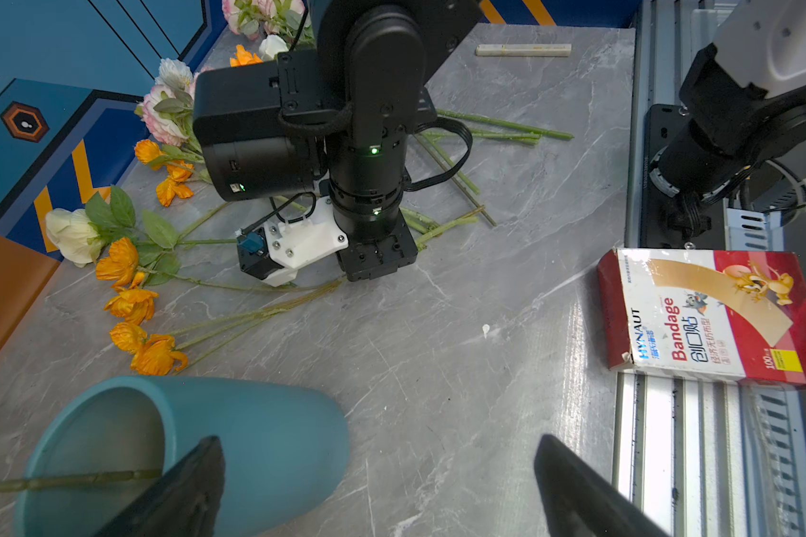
If this image were rotated 180 degrees, which side of the gripper would the orange poppy spray at pixel column 132, row 303 be on, right or left?
Options: left | right
=> right
To slide the orange poppy spray at pixel column 132, row 303 toward the centre of the photo, which side of it should you push on, left or right?
Options: right | left
=> left
If paint floods the photo upward from the bottom, does the orange poppy spray at pixel column 132, row 303 stay clear of it longer than the teal vase at pixel column 261, row 437?
Options: no | yes
=> yes
For someone facing the lens head-on, which arm, right or left, could reach the teal vase at pixel column 261, row 437 without crossing their body?
Options: left | right
=> right
Relative to the orange poppy spray at pixel column 132, row 303, does the teal vase at pixel column 261, row 437 belong to the background or the foreground of the shot?
Options: the background | the foreground
=> the foreground
